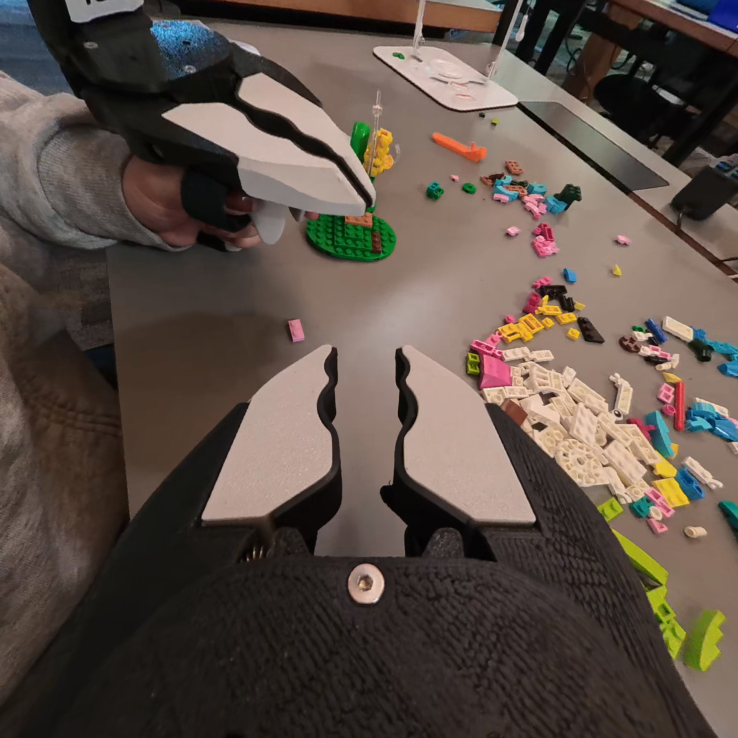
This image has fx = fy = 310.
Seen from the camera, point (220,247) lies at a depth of 240mm.
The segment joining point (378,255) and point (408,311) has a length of 61mm.
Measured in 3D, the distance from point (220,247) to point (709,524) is 382mm.
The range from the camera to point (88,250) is 1104mm.
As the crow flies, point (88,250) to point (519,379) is 1481mm.
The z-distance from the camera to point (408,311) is 243mm.
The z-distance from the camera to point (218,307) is 215mm.
